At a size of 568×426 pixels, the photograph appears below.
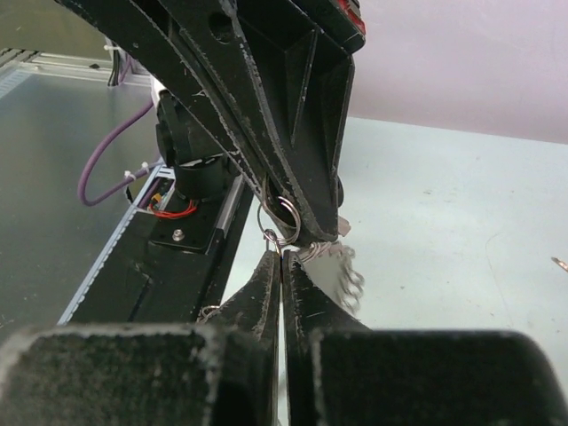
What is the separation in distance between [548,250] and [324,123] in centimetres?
45.6

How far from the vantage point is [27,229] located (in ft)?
1.529

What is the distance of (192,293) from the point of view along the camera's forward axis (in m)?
0.410

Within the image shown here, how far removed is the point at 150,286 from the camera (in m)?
0.413

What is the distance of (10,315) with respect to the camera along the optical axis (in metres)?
0.385

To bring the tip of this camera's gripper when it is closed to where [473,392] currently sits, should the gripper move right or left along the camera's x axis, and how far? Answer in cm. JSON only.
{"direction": "right", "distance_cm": 1.6}

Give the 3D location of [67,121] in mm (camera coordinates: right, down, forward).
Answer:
(-357, -152, 627)

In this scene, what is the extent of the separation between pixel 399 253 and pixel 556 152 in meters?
0.372

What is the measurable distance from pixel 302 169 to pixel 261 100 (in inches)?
1.10

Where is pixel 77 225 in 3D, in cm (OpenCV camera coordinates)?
(-25.6, 1.6, 47.1)

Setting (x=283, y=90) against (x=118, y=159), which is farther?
(x=118, y=159)

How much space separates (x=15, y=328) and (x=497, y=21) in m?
0.753

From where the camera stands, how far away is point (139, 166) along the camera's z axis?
1.821 ft

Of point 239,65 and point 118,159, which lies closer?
point 239,65

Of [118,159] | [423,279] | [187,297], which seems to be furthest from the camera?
[118,159]

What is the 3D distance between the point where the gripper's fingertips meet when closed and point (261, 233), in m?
0.329

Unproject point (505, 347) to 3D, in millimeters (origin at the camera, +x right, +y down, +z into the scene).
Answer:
(20, 12, 34)

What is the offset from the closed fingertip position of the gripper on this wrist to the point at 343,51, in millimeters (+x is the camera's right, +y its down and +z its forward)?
(25, -84, 7)

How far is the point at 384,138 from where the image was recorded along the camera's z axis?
0.630 m

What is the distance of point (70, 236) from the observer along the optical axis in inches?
18.07

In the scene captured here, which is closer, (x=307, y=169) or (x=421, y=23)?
(x=307, y=169)

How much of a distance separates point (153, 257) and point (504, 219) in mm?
453

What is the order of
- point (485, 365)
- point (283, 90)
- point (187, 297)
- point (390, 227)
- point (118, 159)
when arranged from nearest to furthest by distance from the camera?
1. point (485, 365)
2. point (283, 90)
3. point (187, 297)
4. point (390, 227)
5. point (118, 159)

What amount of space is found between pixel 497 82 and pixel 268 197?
66.8cm

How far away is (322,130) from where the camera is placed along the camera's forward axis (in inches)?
6.14

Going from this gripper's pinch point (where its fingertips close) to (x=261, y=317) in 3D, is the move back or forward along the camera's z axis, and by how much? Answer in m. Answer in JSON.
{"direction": "back", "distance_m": 0.068}

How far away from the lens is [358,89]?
70.2cm
